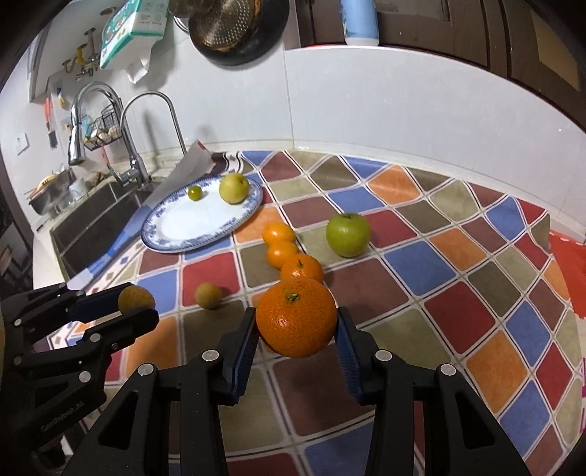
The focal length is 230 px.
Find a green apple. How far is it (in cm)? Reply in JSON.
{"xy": [347, 230], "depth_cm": 22.6}
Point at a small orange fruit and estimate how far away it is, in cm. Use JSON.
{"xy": [277, 253], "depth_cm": 23.3}
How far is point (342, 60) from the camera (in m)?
0.260
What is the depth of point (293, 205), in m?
0.337
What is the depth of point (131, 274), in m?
0.263
